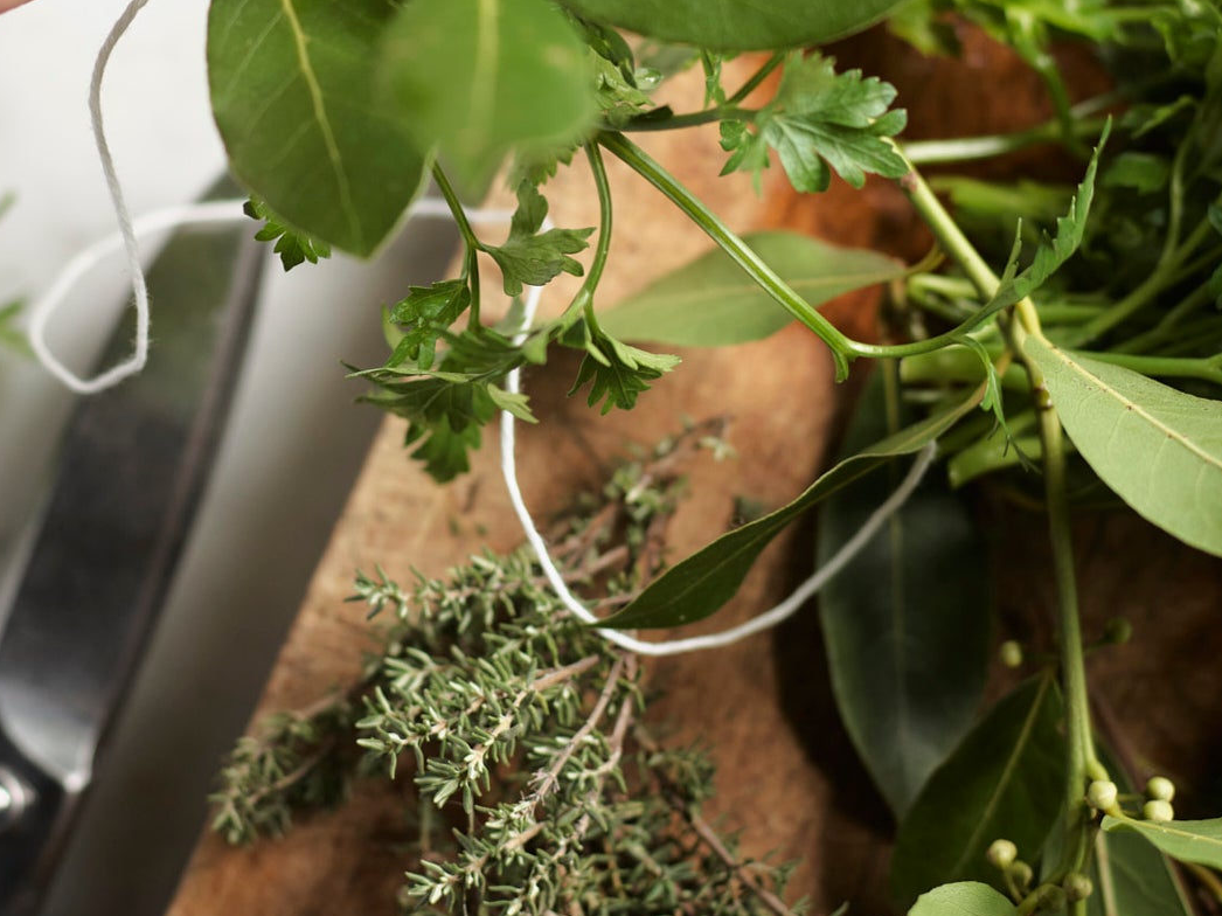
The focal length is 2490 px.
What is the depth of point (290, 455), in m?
0.449
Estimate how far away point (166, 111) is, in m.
0.466
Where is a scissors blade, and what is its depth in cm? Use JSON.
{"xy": [120, 505], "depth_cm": 41.3}
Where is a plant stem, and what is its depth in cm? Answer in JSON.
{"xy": [1071, 702], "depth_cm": 34.2}
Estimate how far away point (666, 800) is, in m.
0.377
